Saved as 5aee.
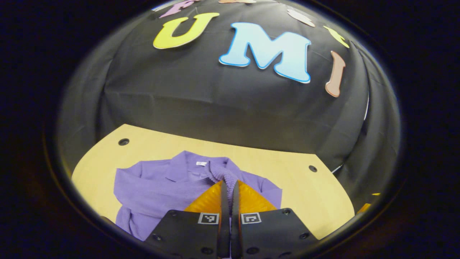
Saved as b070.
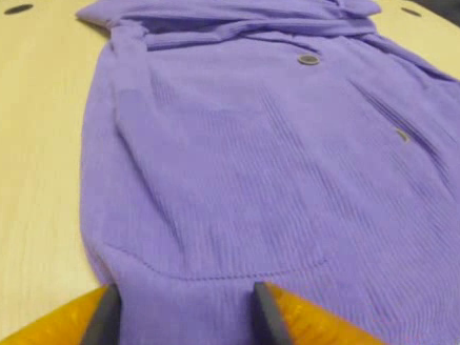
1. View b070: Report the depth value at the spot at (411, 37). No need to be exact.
0.51 m.
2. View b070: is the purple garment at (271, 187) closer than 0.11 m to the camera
No.
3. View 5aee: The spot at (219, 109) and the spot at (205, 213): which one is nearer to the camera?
The spot at (205, 213).
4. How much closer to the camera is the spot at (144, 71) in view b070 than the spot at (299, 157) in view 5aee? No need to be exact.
0.26 m.
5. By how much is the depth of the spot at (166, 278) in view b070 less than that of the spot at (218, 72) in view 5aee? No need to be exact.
0.25 m.
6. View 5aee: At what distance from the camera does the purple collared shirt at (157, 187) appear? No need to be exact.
0.22 m.
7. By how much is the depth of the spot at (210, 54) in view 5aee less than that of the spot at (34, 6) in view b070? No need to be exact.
0.14 m.
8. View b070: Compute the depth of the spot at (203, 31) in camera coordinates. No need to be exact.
0.38 m.
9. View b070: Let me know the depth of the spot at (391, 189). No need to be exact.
0.23 m.
